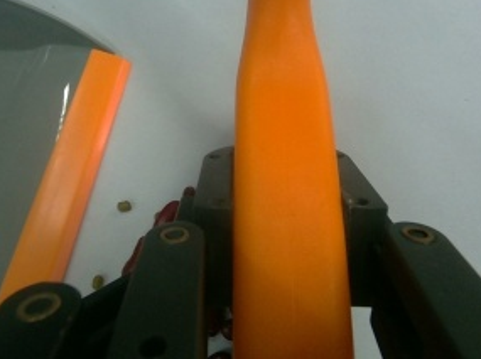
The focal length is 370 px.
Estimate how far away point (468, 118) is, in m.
0.16
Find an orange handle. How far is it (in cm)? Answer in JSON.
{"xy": [292, 304], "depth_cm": 6.9}
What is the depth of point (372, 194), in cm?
8.2
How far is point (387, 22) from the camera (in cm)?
17.7
